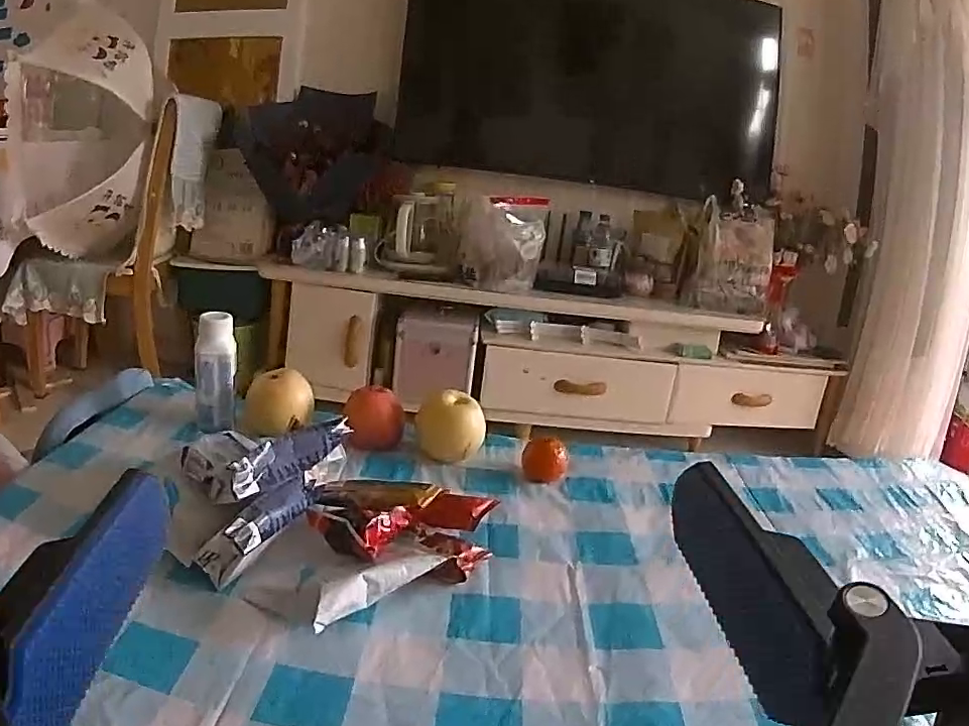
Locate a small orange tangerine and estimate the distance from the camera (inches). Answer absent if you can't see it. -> (543, 460), 25.5 in
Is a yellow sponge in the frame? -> Nope
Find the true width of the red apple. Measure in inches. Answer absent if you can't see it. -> 2.7 in
